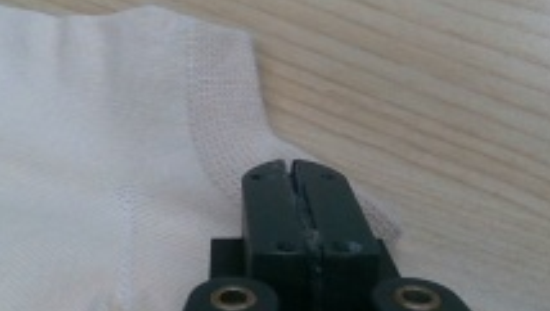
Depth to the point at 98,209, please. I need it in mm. That's 97mm.
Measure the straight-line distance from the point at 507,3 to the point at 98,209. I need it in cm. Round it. Straight line: 11cm.
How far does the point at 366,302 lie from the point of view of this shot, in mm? About 73mm.
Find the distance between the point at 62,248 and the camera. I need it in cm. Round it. I'd estimate 9cm.
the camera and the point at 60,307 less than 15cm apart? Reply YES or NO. YES
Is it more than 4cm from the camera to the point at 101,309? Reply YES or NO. YES
